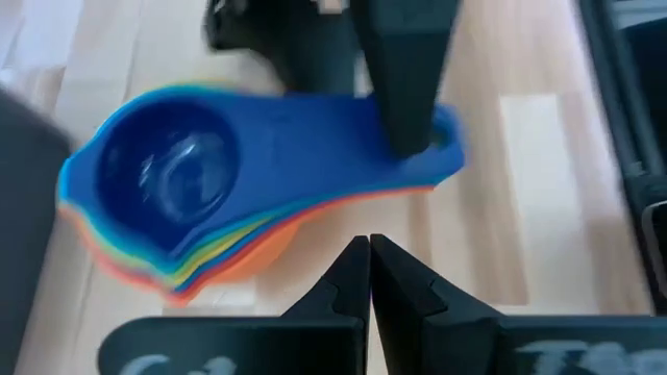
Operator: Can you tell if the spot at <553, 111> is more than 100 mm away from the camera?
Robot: yes
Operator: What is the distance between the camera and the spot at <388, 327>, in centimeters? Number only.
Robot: 8.2
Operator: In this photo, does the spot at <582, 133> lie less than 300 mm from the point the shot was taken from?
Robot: yes
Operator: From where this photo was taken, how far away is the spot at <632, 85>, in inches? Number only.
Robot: 7.3
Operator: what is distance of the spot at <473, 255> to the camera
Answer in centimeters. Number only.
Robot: 16.0
